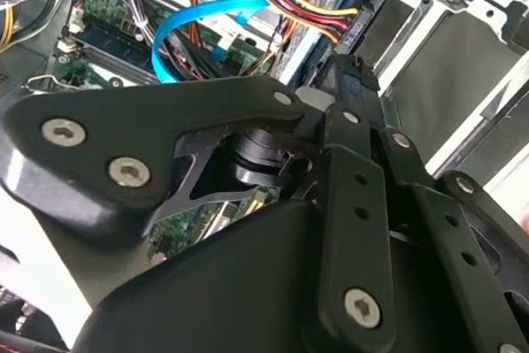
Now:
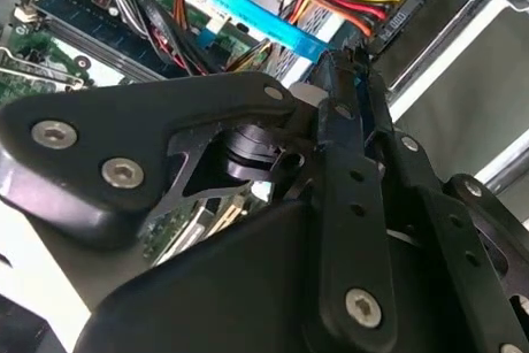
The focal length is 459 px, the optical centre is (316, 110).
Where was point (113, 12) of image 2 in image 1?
[138, 37]
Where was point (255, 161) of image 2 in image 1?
moved
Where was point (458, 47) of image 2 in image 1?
[412, 45]
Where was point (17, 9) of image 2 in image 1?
[60, 42]
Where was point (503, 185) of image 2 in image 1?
[462, 156]
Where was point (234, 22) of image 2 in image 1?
[242, 37]
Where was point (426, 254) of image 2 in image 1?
on the gripper
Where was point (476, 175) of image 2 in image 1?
[440, 149]
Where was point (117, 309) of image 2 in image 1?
on the gripper
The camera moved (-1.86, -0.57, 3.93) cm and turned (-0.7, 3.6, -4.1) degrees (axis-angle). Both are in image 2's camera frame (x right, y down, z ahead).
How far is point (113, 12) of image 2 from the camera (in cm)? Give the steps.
In image 1: (138, 37)
Lens distortion: small
Corrected for the turn = (138, 37) rotated by (0.7, -3.6, 4.1) degrees = (110, 15)
Disparity in x = 110 - 113 = -3 px, too small to triangulate
Depth by eye: about 29.0 cm
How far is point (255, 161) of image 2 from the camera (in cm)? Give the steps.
In image 1: it moved, so can't triangulate
Depth by eye: about 10.8 cm
